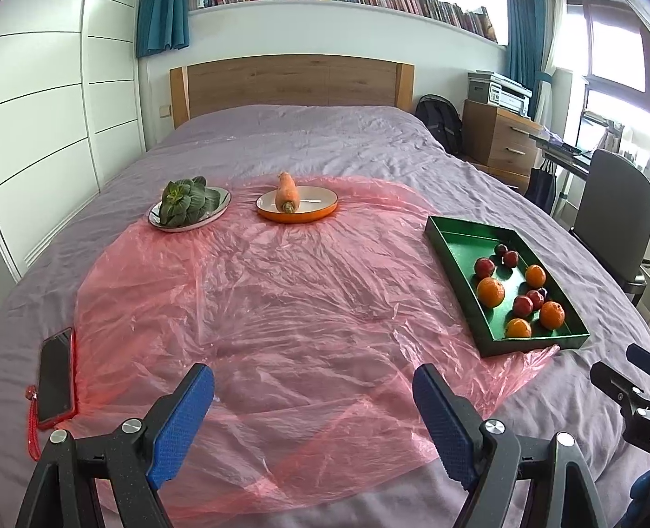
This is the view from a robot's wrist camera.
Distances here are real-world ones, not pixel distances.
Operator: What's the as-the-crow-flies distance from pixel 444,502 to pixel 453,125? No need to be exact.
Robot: I get 2.0 m.
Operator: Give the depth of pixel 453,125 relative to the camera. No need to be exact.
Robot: That's 1.6 m.
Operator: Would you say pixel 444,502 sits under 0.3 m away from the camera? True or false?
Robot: True.
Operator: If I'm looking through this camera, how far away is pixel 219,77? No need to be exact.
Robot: Its depth is about 1.4 m.
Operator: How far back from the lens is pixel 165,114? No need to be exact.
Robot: Its depth is about 1.5 m.
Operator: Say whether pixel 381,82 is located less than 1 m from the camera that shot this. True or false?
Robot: False.
